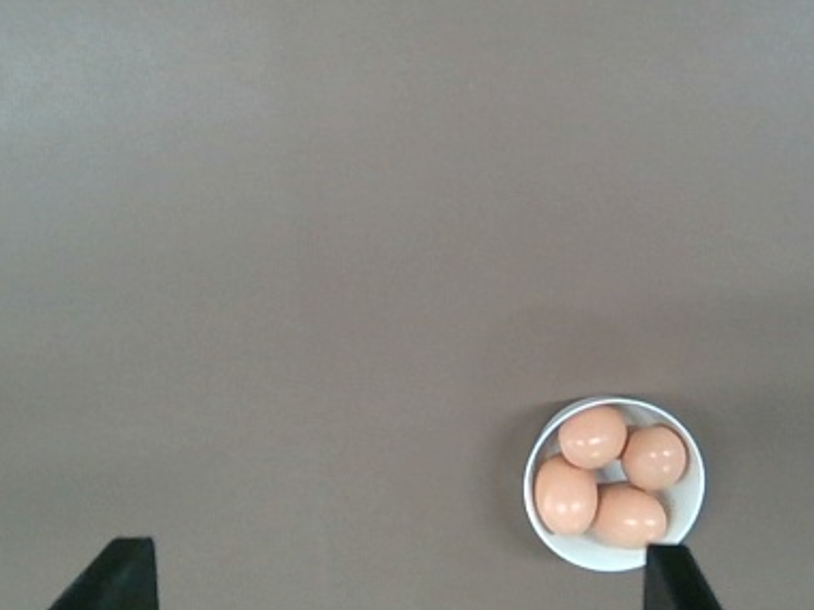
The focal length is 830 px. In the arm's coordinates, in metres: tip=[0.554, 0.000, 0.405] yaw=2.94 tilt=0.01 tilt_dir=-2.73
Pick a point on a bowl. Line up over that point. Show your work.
Bowl: pixel (684, 501)
Where the gripper would land: (434, 282)
Offset right in the image ≈ 0.165 m
Offset up in the image ≈ -0.147 m
Image right, in the arm's axes = (cos(yaw), sin(yaw)) = (cos(2.94), sin(2.94)) = (-0.980, 0.200)
Image up, in the arm's axes = (-sin(yaw), cos(yaw)) = (-0.200, -0.980)
Move = offset right × image right + offset up × image up = 0.165 × (-0.980, 0.200) + (-0.147) × (-0.200, -0.980) = (-0.132, 0.177) m
Goal = tip + move = (0.554, 0.000) + (-0.132, 0.177) = (0.422, 0.177) m
Length of the move = √((-0.132)² + 0.177²) = 0.221 m
Lined up before moving (within 0.02 m)? 0.221 ≥ 0.02, so no
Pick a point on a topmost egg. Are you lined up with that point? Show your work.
Topmost egg: pixel (589, 437)
Where the gripper would land: (434, 282)
Offset right in the image ≈ 0.098 m
Offset up in the image ≈ -0.096 m
Image right, in the arm's axes = (cos(yaw), sin(yaw)) = (cos(2.94), sin(2.94)) = (-0.980, 0.200)
Image up, in the arm's axes = (-sin(yaw), cos(yaw)) = (-0.200, -0.980)
Move = offset right × image right + offset up × image up = 0.098 × (-0.980, 0.200) + (-0.096) × (-0.200, -0.980) = (-0.077, 0.114) m
Goal = tip + move = (0.554, 0.000) + (-0.077, 0.114) = (0.477, 0.114) m
Length of the move = √((-0.077)² + 0.114²) = 0.138 m
Lined up (within 0.02 m)? 0.138 ≥ 0.02, so no
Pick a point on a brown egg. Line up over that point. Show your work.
Brown egg: pixel (565, 490)
Where the gripper would land: (434, 282)
Offset right in the image ≈ 0.083 m
Offset up in the image ≈ -0.133 m
Image right, in the arm's axes = (cos(yaw), sin(yaw)) = (cos(2.94), sin(2.94)) = (-0.980, 0.200)
Image up, in the arm's axes = (-sin(yaw), cos(yaw)) = (-0.200, -0.980)
Move = offset right × image right + offset up × image up = 0.083 × (-0.980, 0.200) + (-0.133) × (-0.200, -0.980) = (-0.055, 0.147) m
Goal = tip + move = (0.554, 0.000) + (-0.055, 0.147) = (0.499, 0.147) m
Length of the move = √((-0.055)² + 0.147²) = 0.157 m
Lined up before moving (within 0.02 m)? 0.157 ≥ 0.02, so no
